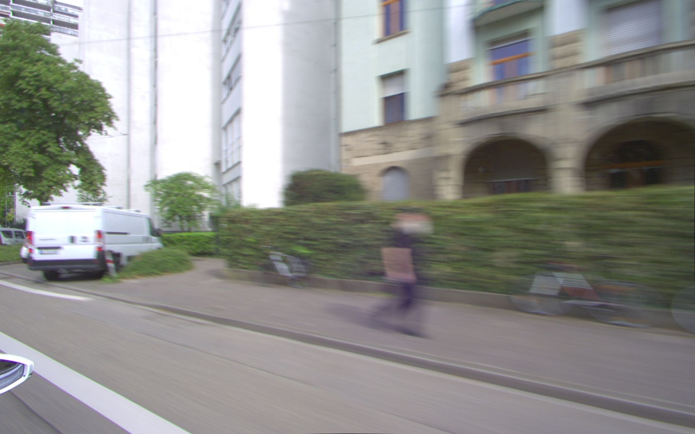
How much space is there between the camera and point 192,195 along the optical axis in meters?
20.6

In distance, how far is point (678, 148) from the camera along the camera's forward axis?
896cm

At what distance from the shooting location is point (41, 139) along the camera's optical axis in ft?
58.0

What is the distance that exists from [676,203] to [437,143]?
652 centimetres

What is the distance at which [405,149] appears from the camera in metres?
13.7

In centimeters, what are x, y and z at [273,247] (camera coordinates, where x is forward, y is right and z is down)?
(933, -196, 61)

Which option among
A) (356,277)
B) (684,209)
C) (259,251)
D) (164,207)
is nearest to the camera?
(684,209)

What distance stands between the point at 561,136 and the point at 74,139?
22872 mm

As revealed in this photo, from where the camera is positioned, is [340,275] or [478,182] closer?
[340,275]

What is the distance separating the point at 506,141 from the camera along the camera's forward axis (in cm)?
1120

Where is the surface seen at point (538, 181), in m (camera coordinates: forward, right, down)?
(10.69, 5.74, -1.22)

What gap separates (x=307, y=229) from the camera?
8.66 m

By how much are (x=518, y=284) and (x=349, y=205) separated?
3.87 meters

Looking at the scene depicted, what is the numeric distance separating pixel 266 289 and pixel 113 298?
11.7 ft

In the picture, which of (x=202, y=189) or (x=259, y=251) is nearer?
(x=259, y=251)

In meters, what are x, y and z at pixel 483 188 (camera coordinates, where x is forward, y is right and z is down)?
(11.58, 4.41, -1.09)

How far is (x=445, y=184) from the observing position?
35.5 feet

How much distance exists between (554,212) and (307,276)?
533 centimetres

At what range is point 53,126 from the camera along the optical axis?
58.9 feet

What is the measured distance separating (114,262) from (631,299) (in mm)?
11959

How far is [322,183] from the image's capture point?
9.91 m

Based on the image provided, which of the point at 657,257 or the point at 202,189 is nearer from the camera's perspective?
the point at 657,257

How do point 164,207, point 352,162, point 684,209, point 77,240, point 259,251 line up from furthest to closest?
1. point 164,207
2. point 352,162
3. point 77,240
4. point 259,251
5. point 684,209
